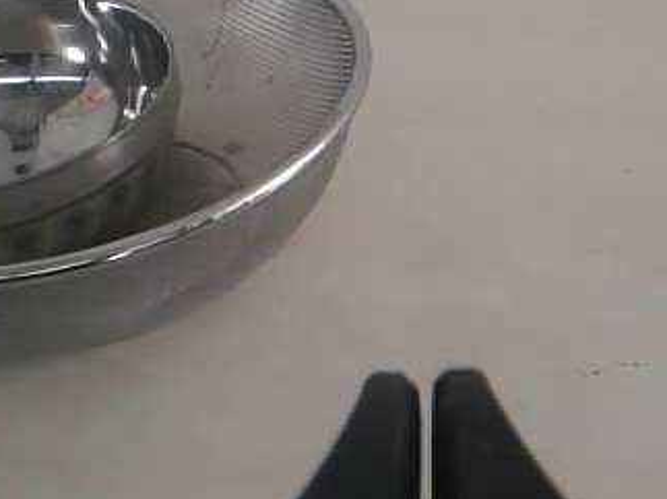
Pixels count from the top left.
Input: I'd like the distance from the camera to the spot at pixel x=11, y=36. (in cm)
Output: Roughly 41.8 cm from the viewpoint.
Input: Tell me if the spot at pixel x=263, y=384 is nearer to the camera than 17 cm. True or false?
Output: false
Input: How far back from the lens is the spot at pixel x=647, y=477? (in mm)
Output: The depth is 291 mm.
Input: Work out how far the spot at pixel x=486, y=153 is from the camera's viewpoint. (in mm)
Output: About 418 mm from the camera.
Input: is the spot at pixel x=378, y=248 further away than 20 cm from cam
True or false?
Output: true
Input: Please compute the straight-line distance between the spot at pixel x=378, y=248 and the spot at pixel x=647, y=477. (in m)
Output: Roughly 0.131 m.
